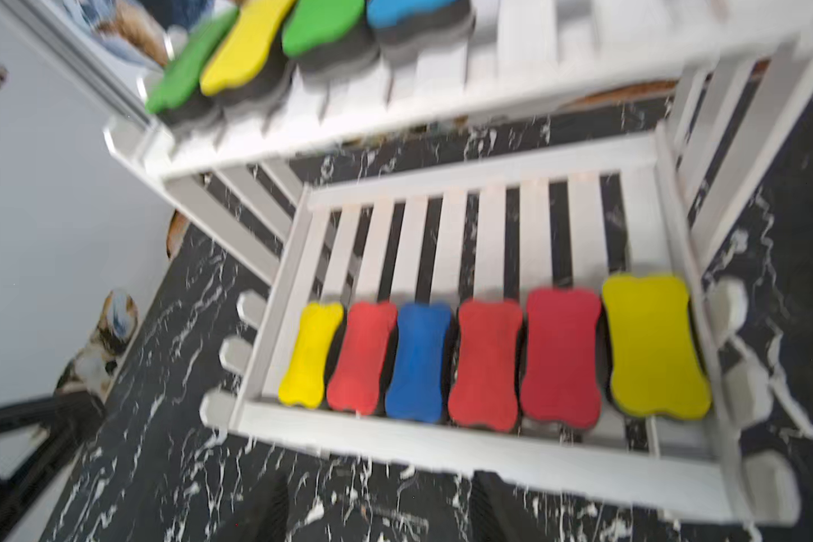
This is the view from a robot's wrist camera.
Operator: Am I, at my fingertips, closer than 6.2cm to the blue eraser located at <413, 399>?
Robot: no
Operator: In 3D, how far are the fingertips from the yellow eraser located at <323, 317>?
Robot: approximately 18.4cm
Operator: How far to go forward till I'm level with the green eraser located at <330, 8>?
Robot: approximately 12.6cm
Operator: How far left or right should I steer the arm to line up with the top tier located at <593, 17>?
Robot: right: 7.1cm
Operator: I'm aiming for the green eraser located at <330, 8>: left or right from here?
Robot: left
Operator: With 7cm more along my pointing direction, would I still be short of the top tier located at <593, 17>?
Robot: yes
